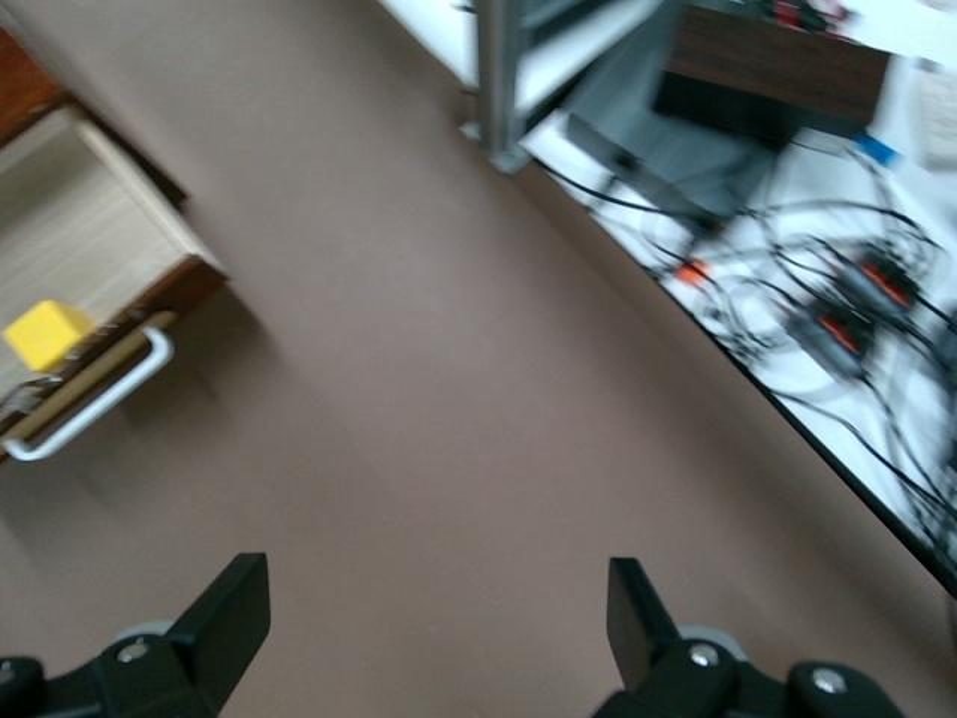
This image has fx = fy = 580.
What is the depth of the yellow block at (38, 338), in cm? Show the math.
Physical size ~ 6.0 cm
Edge pixels: (21, 356), (72, 307)
Size in the image = sqrt((72 - 21)**2 + (356 - 307)**2) = 71 px
Distance = focal length * physical size / size in the image = 580 * 6.0 / 71 = 49.0 cm
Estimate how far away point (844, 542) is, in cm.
62.7
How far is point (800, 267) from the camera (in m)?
0.635
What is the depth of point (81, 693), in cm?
10.0
